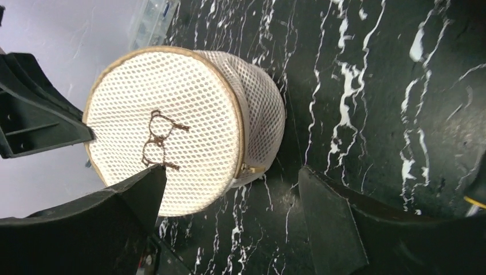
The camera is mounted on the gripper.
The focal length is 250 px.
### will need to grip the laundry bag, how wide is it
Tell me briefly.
197 millimeters, roughly.

